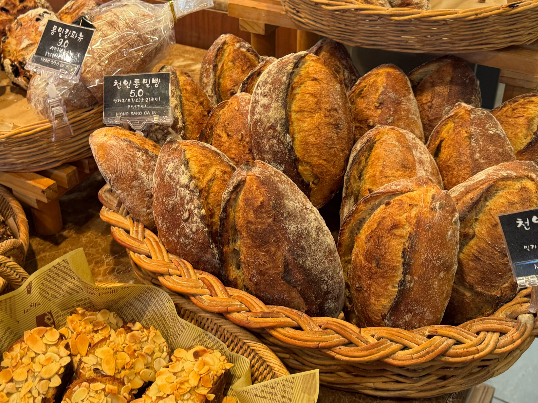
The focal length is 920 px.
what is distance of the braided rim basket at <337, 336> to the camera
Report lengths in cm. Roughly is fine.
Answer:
92
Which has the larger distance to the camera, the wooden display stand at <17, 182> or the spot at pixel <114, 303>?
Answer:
wooden display stand at <17, 182>
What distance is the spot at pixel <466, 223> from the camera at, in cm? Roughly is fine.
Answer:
100
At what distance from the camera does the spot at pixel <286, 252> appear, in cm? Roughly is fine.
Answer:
97
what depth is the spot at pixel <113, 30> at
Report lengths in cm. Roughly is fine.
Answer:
131
